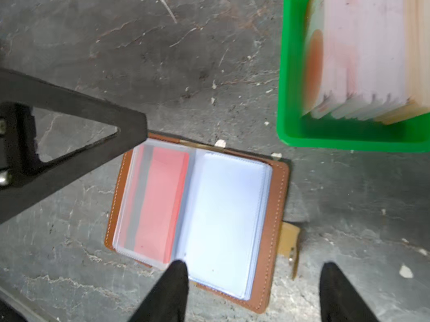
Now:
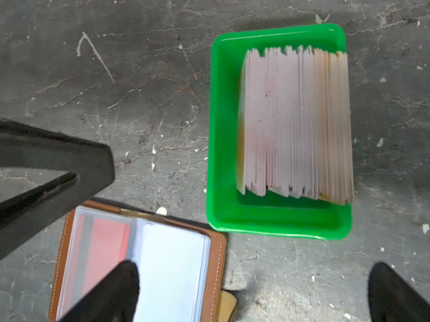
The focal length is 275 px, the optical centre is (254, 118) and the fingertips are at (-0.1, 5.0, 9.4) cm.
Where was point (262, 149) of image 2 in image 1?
[342, 56]
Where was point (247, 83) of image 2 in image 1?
out of view
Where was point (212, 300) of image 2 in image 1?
[273, 230]
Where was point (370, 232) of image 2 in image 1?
out of view
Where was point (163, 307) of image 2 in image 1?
[221, 236]
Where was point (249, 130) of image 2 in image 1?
[328, 39]
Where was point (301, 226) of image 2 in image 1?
[380, 143]
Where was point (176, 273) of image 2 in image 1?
[234, 202]
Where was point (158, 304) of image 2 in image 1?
[215, 233]
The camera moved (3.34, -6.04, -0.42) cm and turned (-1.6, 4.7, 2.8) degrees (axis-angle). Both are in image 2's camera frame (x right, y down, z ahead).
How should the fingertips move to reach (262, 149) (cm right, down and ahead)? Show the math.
Match in image 1: (342, 56)
Lens distortion: small
Without the rotation = (342, 56) rotated by (1.6, -4.7, -2.8) degrees = (315, 46)
Shift in y = 46 − 149 = -103 px
Pixels from centre = 46 − 118 = -72 px
Depth = (focal length × move down − pixels from centre × move ahead) ÷ shift = (275 × (-6.04) − (-72) × (-0.42)) ÷ (-103) = (-1661 − 30.24) ÷ (-103) = -1691.24 ÷ (-103) = 16.4 cm
Right of the camera ≈ 0.5 cm
Down from the camera ≈ 1.7 cm
Offset = (right, down, depth) − fingertips = (0.5, 1.7, 16.4) − (-0.1, 5.0, 9.4) = (0.6, -3.3, 7.0) cm
Between the fingers? no
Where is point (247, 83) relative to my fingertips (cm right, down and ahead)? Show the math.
Match in image 1: out of view, so can't triangulate
Depth by eye ≈ 18.3 cm
Right of the camera = (x − centre x) × depth ÷ focal length = (247 − 254) × 18.3 ÷ 275 = -0.5 cm
Down from the camera = (y − centre y) × depth ÷ focal length = (83 − 118) × 18.3 ÷ 275 = -2.3 cm
Offset = (right, down, depth) − fingertips = (-0.5, -2.3, 18.3) − (-0.1, 5.0, 9.4) = (-0.4, -7.3, 8.9) cm
Between the fingers? no
